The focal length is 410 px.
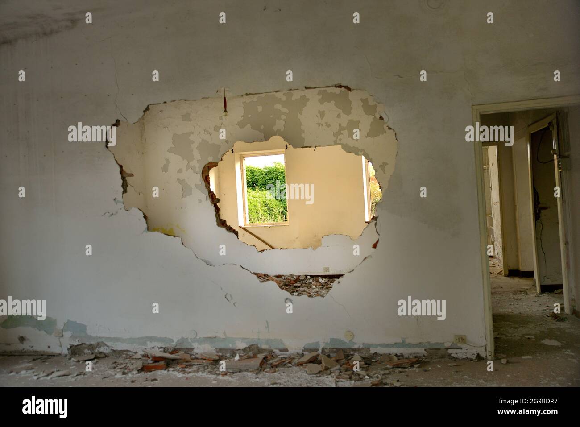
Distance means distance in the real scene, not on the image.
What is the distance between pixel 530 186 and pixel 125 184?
5.05 meters

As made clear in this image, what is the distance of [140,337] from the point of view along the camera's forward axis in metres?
3.98

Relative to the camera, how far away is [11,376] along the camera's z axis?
3627mm

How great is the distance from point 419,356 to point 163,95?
335 cm

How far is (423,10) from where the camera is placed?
349 centimetres

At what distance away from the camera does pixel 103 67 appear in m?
4.04

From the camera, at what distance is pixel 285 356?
146 inches

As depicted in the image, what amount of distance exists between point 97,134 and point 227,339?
7.84ft

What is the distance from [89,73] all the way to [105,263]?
189 centimetres

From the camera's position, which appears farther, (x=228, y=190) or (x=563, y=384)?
(x=228, y=190)

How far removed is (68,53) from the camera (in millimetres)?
4090

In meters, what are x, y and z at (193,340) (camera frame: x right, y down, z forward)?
(-0.92, 1.22, 3.91)

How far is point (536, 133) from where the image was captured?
5.54 m

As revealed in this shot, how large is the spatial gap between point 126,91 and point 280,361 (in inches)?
116

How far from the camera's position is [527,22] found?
131 inches

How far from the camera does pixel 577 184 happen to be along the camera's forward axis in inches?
167

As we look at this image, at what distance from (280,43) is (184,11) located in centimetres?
100

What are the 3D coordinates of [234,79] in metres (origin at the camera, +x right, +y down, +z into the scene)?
(-0.52, -1.26, 3.83)

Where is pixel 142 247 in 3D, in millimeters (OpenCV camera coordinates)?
(-1444, 332, 3996)

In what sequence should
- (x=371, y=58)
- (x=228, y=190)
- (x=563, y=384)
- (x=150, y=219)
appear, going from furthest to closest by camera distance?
(x=228, y=190)
(x=150, y=219)
(x=371, y=58)
(x=563, y=384)

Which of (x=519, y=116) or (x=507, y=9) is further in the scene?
(x=519, y=116)

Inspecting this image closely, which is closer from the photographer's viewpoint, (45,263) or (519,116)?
(45,263)

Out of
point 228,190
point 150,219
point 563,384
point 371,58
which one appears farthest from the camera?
point 228,190
